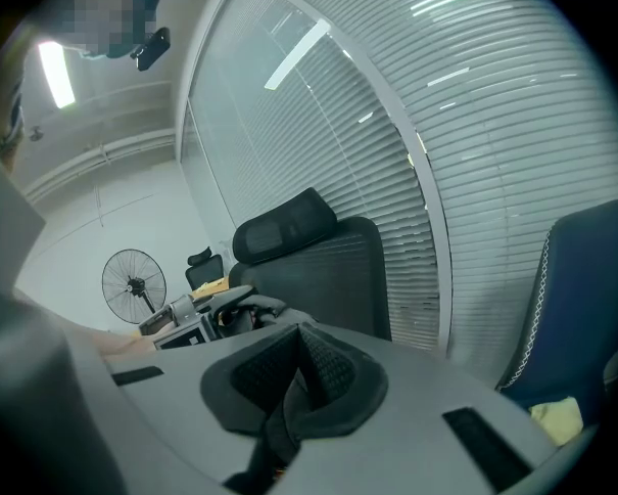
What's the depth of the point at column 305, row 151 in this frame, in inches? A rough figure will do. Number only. 18
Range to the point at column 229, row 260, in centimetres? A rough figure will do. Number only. 154
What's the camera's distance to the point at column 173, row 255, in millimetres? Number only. 1605
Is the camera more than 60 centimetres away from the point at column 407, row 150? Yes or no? no
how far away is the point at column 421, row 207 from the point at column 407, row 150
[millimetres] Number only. 138
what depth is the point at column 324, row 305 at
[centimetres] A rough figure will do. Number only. 42
